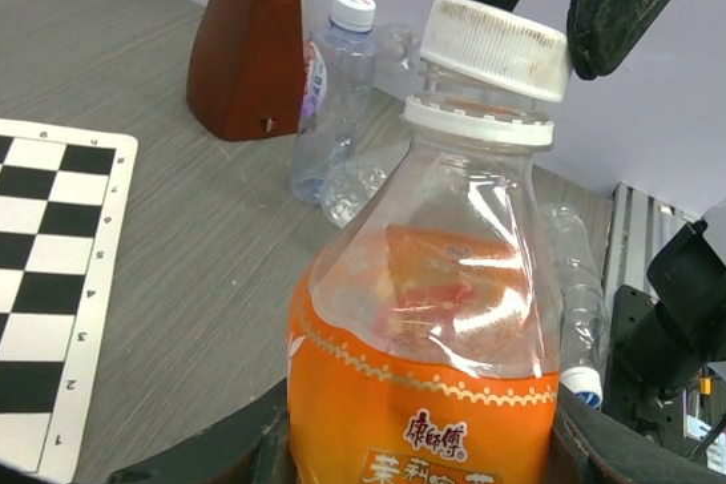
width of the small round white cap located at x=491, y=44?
0.5 in
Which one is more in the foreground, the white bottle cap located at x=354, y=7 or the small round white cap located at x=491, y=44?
The small round white cap
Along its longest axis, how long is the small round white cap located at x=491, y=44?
1.1 in
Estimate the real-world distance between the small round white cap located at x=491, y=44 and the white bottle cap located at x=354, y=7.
14.1 in
